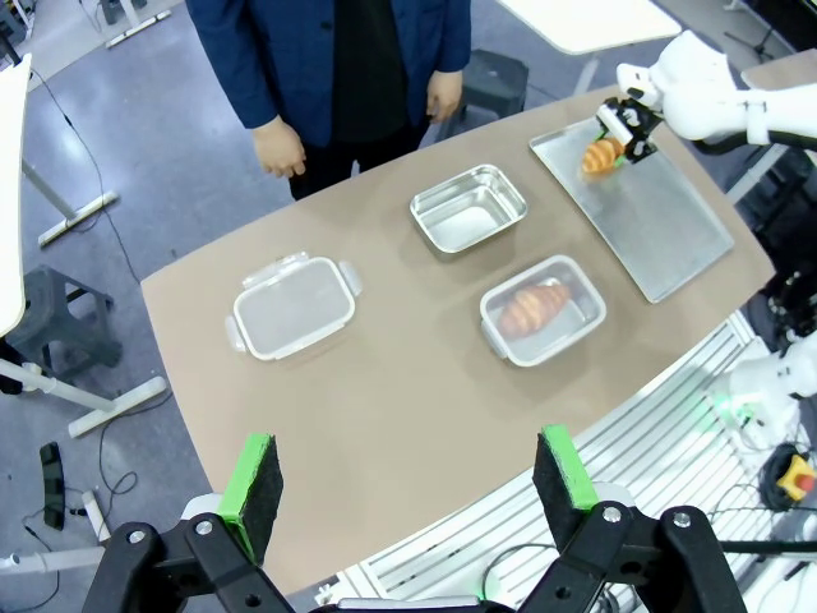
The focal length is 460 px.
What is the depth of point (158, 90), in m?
2.107
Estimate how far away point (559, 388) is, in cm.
71.6
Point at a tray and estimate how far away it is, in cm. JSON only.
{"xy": [647, 211], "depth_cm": 84.6}
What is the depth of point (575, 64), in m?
2.275
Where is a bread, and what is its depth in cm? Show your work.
Pixel: (534, 307)
Opposite edges: (516, 292), (547, 323)
Size in the image = sqrt((547 - 516)^2 + (323 - 292)^2) = 44 px
Physical size: about 7.1 cm
Distance from the camera = focal length * physical size / size in the image = 460 * 7.1 / 44 = 74.2 cm
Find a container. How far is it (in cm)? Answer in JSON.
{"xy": [582, 313], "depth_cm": 75.1}
